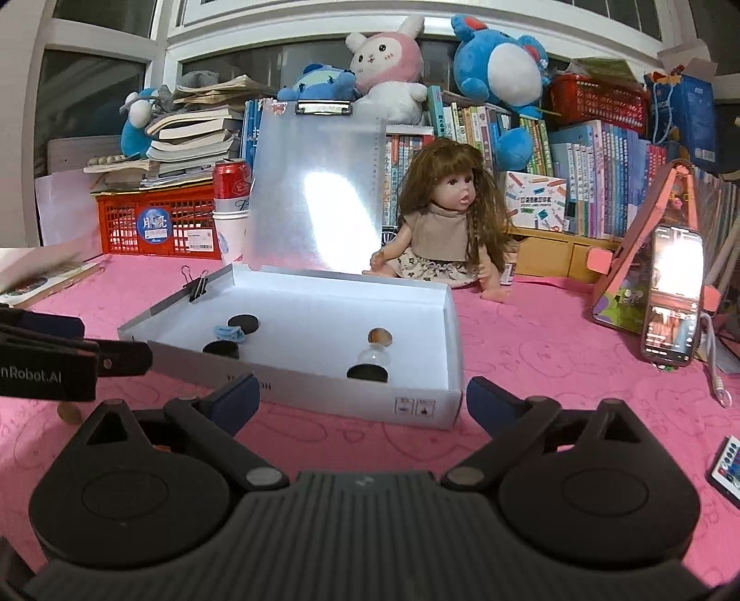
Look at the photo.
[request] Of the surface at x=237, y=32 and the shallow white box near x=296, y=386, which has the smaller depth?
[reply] Going with the shallow white box near x=296, y=386.
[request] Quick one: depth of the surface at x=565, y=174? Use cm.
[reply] Roughly 53.4 centimeters.
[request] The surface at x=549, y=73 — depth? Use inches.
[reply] About 22.4 inches.
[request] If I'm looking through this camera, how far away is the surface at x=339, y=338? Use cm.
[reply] The surface at x=339, y=338 sits about 34.7 centimeters away.
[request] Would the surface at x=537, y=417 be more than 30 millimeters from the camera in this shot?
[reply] Yes
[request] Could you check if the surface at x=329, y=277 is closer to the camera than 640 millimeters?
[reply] Yes
